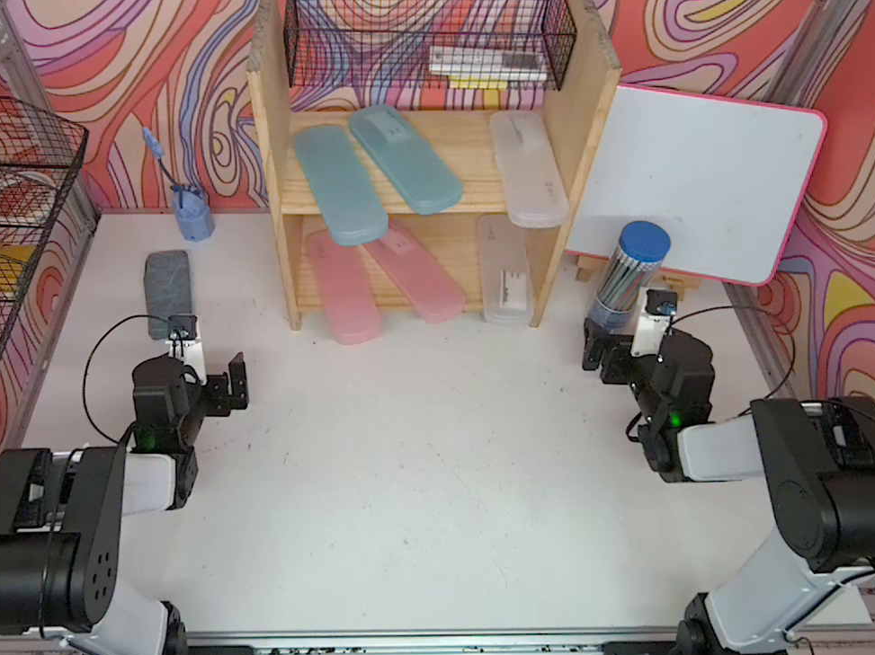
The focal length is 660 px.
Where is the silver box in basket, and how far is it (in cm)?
(462, 60), 82.4 cm
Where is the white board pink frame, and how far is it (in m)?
(725, 178), 1.039 m
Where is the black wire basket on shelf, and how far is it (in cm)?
(429, 12), 98.2 cm
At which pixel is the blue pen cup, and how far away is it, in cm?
(196, 220), 114.4 cm
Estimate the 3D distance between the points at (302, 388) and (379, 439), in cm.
14.8
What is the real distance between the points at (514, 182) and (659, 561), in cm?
51.6
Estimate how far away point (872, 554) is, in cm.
48.0
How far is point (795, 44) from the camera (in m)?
1.001
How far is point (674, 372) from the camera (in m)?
0.758
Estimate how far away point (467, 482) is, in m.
0.902
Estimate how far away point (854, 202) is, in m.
0.915
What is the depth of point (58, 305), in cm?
114.0
